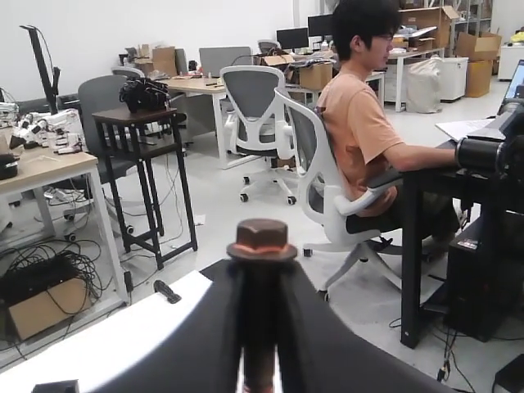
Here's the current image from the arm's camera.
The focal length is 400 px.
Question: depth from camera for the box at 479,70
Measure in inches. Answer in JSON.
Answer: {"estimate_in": 217.0}

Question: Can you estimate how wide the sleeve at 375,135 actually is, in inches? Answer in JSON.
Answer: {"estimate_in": 4.7}

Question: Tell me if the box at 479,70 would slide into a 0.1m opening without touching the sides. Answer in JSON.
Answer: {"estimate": false}

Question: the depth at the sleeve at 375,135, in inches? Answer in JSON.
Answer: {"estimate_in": 53.1}

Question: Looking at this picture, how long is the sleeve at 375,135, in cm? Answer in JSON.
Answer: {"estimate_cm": 21.4}

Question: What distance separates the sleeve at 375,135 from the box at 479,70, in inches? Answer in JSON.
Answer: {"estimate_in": 199.7}

